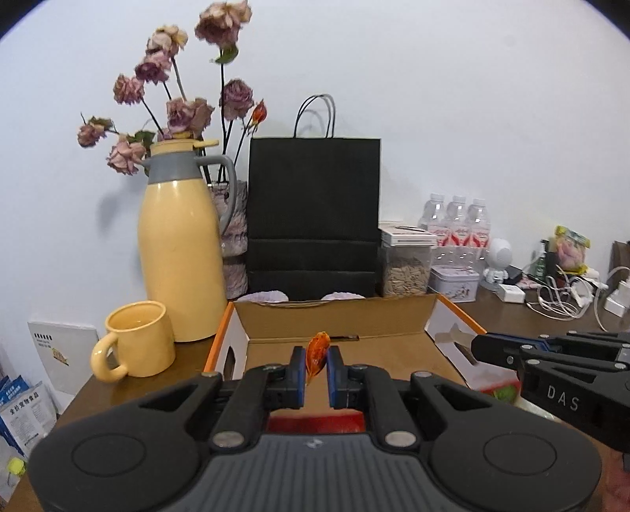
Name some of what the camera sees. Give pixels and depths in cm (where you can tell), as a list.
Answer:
- tall yellow jug (179, 252): 39.1 cm
- small orange wrapped candy (317, 351)
- yellow mug (138, 339): 32.2 cm
- open cardboard box (339, 319): 44.2 cm
- black paper bag (313, 213): 54.6 cm

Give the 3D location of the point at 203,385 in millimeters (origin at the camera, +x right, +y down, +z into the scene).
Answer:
(-36, 32, 85)

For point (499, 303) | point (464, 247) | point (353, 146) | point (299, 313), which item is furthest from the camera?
point (464, 247)

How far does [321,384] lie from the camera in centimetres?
35.3

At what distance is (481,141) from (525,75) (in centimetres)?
31.6

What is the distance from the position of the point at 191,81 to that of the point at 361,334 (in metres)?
0.668

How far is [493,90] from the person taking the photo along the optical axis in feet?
1.776

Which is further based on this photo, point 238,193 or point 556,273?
point 556,273

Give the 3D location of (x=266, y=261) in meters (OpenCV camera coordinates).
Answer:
(-0.097, -0.046, 0.574)

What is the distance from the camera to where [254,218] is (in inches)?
21.52

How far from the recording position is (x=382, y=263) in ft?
1.934

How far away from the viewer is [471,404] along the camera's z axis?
0.074 meters

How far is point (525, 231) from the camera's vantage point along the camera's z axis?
0.679m

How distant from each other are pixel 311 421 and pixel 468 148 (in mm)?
708

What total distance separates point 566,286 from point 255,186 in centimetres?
84.4

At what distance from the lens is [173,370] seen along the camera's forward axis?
364 millimetres

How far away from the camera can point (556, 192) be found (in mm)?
638

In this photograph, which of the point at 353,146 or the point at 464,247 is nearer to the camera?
the point at 353,146
